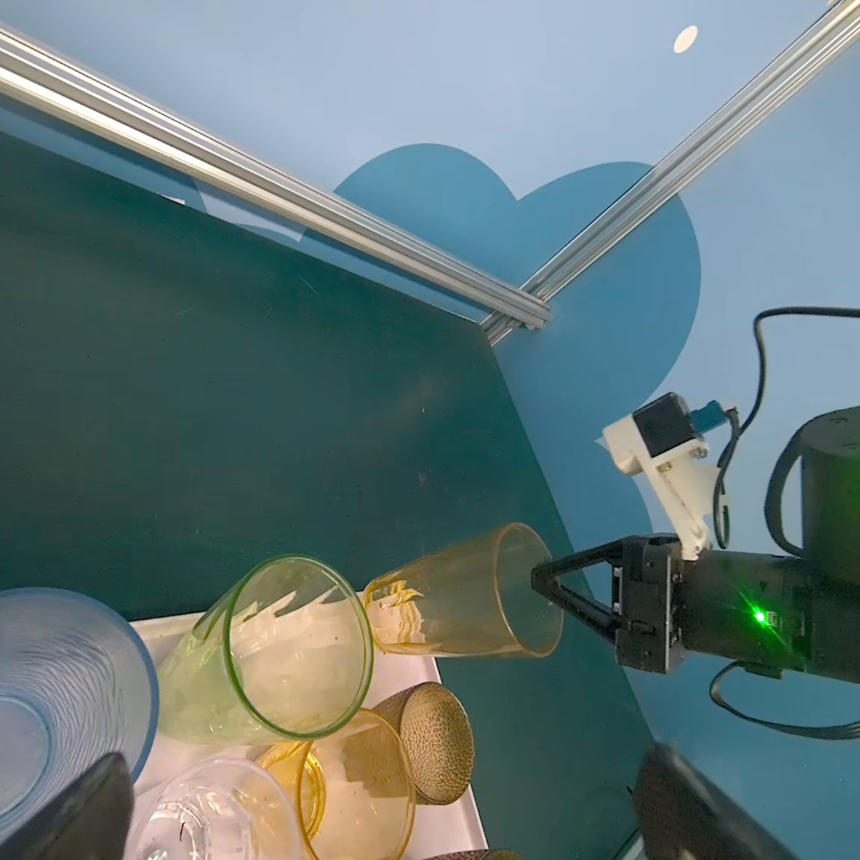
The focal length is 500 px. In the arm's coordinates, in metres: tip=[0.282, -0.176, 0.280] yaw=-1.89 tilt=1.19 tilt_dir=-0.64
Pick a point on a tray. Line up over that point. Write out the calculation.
Tray: pixel (446, 826)
Spot straight below the gripper: (63, 835)
Gap right in the picture ≈ 0.284 m
Gap up in the picture ≈ 0.010 m
Picture right, in the arm's axes = (cos(yaw), sin(yaw)) = (cos(-1.89), sin(-1.89)) = (-0.314, -0.949)
Picture up, in the arm's axes = (-sin(yaw), cos(yaw)) = (0.949, -0.314)
Move = gap right * picture right + gap up * picture up = 0.284 * (-0.314, -0.949) + 0.010 * (0.949, -0.314) = (-0.080, -0.273) m
Target = tip + move = (0.282, -0.176) + (-0.080, -0.273) = (0.202, -0.449) m
Distance to move = sqrt((-0.080)^2 + (-0.273)^2) = 0.284 m
Lined up before the move (within 0.02 m)? 0.284 >= 0.02, so no
